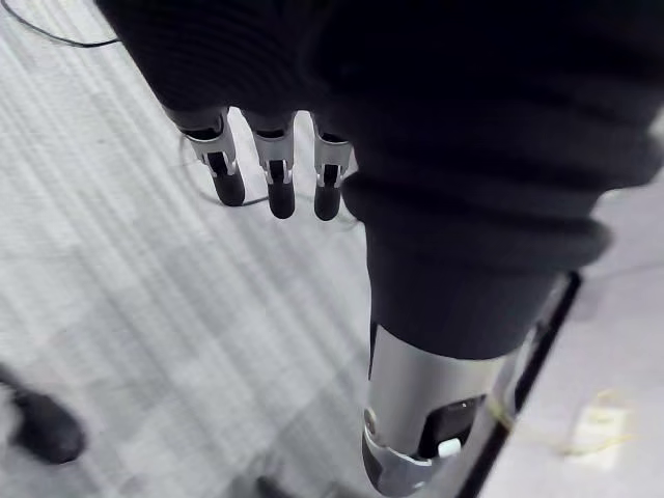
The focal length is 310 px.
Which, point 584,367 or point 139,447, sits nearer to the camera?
point 139,447

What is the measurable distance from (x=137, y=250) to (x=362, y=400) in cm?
59.8

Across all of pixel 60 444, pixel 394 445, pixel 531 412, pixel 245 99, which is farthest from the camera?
pixel 531 412

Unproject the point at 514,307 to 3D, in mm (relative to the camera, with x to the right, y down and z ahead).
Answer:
(30, 9, 54)

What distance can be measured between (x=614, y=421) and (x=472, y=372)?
954mm

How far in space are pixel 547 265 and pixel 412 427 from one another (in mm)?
46

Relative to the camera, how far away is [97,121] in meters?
0.585

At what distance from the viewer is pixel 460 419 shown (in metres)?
0.065

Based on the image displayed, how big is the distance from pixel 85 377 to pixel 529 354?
119.5 centimetres

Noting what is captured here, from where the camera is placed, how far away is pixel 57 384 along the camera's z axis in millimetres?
465

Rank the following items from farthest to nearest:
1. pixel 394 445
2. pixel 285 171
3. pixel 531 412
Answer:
pixel 531 412 → pixel 285 171 → pixel 394 445

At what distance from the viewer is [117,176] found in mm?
584

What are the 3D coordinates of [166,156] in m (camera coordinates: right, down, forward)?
(-0.354, -0.208, 0.645)

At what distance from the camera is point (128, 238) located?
570 mm

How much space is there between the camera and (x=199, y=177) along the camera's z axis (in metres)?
0.675

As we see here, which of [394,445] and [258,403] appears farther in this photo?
[258,403]

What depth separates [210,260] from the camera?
25.43 inches

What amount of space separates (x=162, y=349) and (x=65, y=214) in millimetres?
276

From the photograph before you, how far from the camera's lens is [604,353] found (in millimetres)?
908

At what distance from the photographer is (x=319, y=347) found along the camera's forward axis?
74.6 cm

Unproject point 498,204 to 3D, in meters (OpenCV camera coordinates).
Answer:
(0.023, -0.008, 0.046)

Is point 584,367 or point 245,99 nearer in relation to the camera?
point 245,99

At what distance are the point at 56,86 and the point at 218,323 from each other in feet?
1.688
